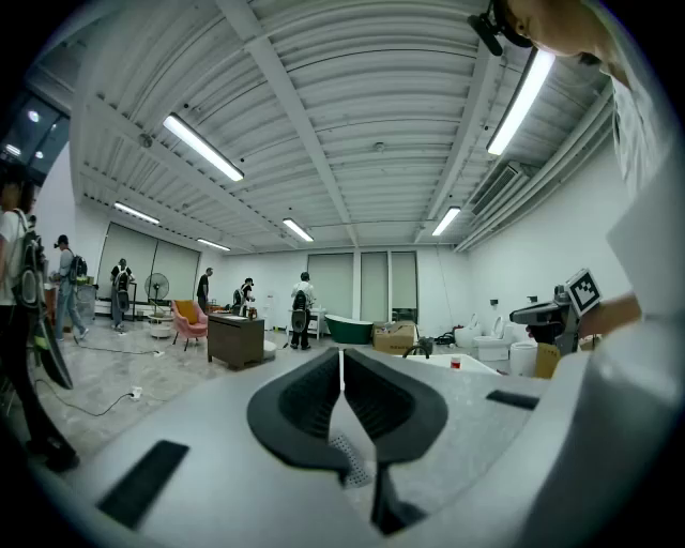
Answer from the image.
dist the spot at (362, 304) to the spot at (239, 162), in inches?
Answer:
176.6 inches.
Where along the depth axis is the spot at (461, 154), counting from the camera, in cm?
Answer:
141.0 centimetres.
